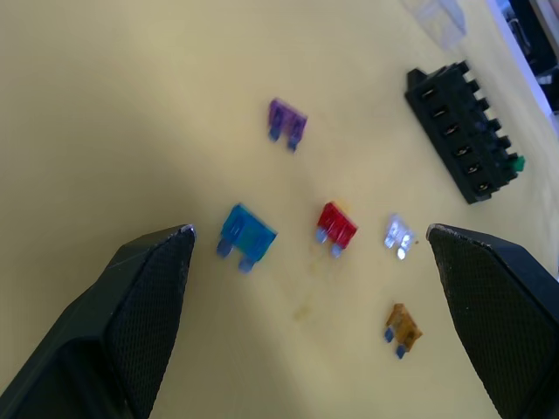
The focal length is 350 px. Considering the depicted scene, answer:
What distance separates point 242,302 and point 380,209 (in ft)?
0.322

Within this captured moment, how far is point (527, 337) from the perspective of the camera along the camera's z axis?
6.2 cm

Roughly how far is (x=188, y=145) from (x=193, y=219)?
27 millimetres

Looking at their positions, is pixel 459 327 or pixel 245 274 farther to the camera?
pixel 245 274

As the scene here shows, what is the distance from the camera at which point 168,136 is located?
0.381 feet

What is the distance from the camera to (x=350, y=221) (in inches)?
5.98

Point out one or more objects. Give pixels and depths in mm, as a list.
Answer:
- tiny translucent blue fuse (246, 235): 120 mm

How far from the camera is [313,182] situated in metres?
0.155

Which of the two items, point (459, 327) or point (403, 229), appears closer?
point (459, 327)

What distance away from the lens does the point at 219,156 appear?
0.416 ft

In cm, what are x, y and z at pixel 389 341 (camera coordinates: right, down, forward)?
(4.9, 5.9, 15.2)

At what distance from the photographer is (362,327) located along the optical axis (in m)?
0.149

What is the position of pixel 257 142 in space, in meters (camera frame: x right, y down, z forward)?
(-0.009, -0.026, 0.141)

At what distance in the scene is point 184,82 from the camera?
127 millimetres

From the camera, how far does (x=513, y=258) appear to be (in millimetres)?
71

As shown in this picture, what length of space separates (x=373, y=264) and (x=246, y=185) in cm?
7.7

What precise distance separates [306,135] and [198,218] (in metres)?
0.072

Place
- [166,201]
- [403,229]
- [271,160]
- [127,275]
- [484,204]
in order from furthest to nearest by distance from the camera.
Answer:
[484,204], [403,229], [271,160], [166,201], [127,275]
